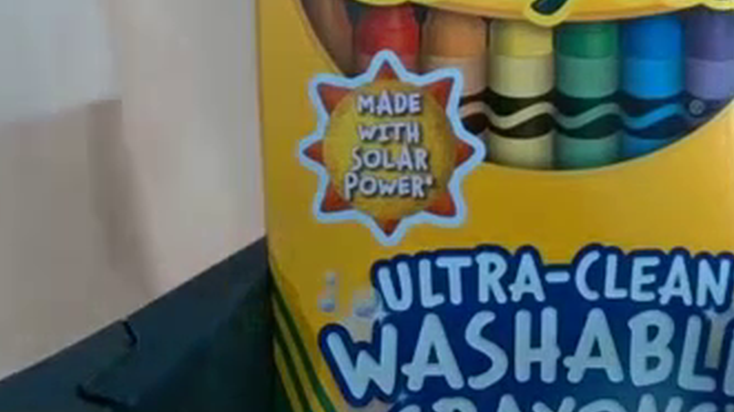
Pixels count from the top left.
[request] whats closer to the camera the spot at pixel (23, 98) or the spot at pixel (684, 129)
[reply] The spot at pixel (684, 129)
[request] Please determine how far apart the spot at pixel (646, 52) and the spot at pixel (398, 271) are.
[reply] 4.0cm
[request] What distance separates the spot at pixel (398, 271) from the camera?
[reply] 8.8cm
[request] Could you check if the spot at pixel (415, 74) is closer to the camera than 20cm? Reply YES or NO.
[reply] YES
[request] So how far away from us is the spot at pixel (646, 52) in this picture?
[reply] 8.1cm
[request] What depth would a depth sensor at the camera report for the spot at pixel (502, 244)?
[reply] 8.6cm
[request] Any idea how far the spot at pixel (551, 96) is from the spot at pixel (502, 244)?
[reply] 1.9cm
